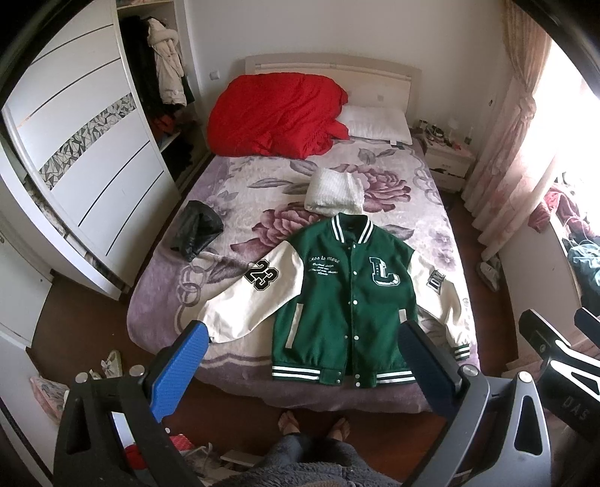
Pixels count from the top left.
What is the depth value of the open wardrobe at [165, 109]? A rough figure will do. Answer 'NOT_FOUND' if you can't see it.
Roughly 1322mm.
